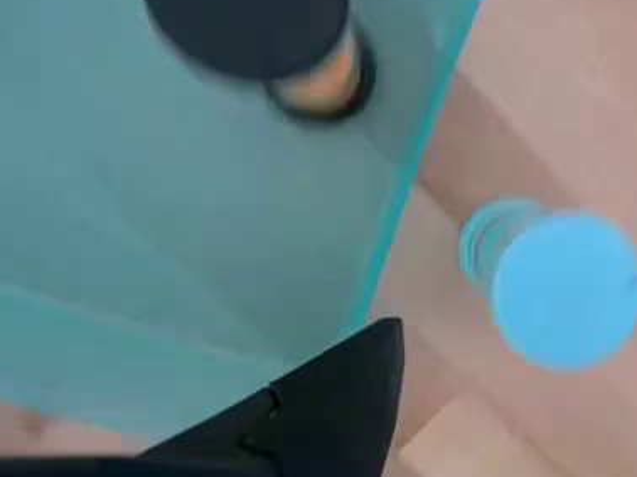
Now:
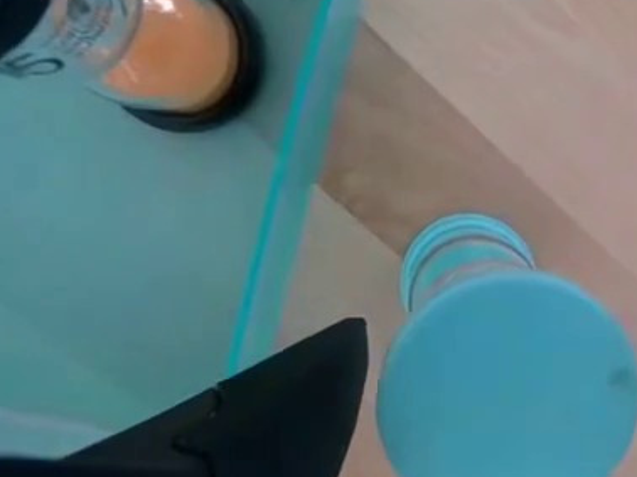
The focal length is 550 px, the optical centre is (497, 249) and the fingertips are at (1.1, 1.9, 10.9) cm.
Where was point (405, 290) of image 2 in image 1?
[465, 253]
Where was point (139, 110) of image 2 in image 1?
[288, 110]
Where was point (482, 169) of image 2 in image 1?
[524, 166]
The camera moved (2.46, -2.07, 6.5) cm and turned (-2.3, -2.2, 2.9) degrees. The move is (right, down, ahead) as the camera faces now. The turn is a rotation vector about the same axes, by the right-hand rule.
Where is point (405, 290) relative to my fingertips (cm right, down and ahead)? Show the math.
Match in image 1: (465, 253)
Lens distortion: small
Without the rotation = (465, 253) rotated by (2.3, 2.2, -2.9) degrees = (486, 232)
Shift in x = 486 − 405 = 81 px
Pixels from centre = 486 − 497 = -11 px
Depth = (focal length × move right − pixels from centre × move ahead) ÷ shift = (550 × 2.46 − (-11) × 6.5) ÷ 81 = (1353 − (-71.5)) ÷ 81 = 1424.5 ÷ 81 = 17.6 cm
Right of the camera = (x − centre x) × depth ÷ focal length = (405 − 497) × 17.6 ÷ 550 = -2.9 cm
Down from the camera = (y − centre y) × depth ÷ focal length = (290 − 249) × 17.6 ÷ 550 = 1.3 cm
Offset = (right, down, depth) − fingertips = (-2.9, 1.3, 17.6) − (1.1, 1.9, 10.9) = (-4.0, -0.6, 6.7) cm
Would the fingertips close on that exact spot? no
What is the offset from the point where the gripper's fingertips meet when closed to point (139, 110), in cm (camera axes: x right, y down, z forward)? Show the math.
Match in image 1: (288, 110)
Lens distortion: small
Without the rotation = (288, 110) rotated by (2.3, 2.2, -2.9) degrees = (303, 99)
Shift in x = 303 − 139 = 164 px
Pixels from centre = 303 − 497 = -194 px
Depth = (focal length × move right − pixels from centre × move ahead) ÷ shift = (550 × 2.46 − (-194) × 6.5) ÷ 164 = (1353 − (-1261)) ÷ 164 = 2614 ÷ 164 = 15.9 cm
Right of the camera ≈ -10.5 cm
Down from the camera ≈ -4.1 cm
Offset = (right, down, depth) − fingertips = (-10.5, -4.1, 15.9) − (1.1, 1.9, 10.9) = (-11.6, -6.0, 5.0) cm
Would the fingertips close on that exact spot? no
